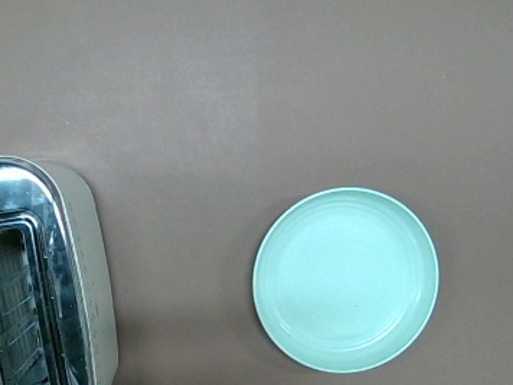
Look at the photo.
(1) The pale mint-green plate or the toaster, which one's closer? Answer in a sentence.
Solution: Of the toaster and the pale mint-green plate, the shallower in depth is the toaster.
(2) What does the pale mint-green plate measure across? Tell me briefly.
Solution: In reality, the pale mint-green plate is 19.8 centimeters wide.
